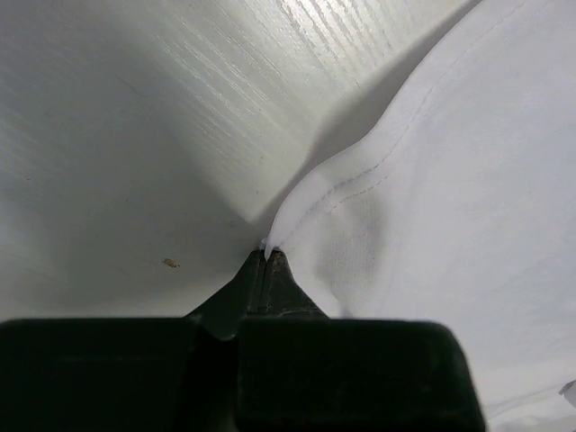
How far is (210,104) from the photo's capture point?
10.5cm

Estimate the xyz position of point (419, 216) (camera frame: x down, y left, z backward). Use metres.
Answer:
(-0.001, -0.062, -0.159)

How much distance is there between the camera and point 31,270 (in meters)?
0.127

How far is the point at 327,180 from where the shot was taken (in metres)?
0.134

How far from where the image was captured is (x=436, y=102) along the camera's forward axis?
0.405 feet

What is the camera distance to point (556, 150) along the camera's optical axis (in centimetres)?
15.4

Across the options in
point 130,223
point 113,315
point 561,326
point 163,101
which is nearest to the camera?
point 163,101

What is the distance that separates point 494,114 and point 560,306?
7.91 inches

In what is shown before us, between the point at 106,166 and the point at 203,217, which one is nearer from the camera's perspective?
the point at 106,166

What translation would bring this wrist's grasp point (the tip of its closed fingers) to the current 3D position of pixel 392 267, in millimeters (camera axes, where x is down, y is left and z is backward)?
(7, -61, -27)

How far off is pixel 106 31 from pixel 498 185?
0.533 feet

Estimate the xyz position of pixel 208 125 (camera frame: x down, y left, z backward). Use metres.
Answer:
(-0.029, 0.022, -0.109)

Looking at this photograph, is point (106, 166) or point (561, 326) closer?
point (106, 166)

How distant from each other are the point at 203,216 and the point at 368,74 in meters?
0.074

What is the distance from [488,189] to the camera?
0.159 m

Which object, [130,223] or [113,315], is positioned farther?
[113,315]

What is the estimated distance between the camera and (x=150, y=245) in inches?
5.23

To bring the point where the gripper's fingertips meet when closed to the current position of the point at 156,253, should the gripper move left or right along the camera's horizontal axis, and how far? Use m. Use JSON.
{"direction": "left", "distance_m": 0.043}

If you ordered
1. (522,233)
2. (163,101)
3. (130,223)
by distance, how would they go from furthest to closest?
(522,233), (130,223), (163,101)

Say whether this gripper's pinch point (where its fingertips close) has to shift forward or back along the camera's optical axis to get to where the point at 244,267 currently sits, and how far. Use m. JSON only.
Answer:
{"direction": "back", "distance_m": 0.030}

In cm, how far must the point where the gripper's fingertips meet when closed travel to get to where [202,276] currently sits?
2.9

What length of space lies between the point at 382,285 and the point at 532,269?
106mm

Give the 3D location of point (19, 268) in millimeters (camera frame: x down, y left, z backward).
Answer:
(18, 94, -125)

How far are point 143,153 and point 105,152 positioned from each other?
0.43 inches

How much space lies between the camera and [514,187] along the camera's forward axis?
162mm

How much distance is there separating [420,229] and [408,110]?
0.063 meters

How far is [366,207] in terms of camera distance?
146 millimetres
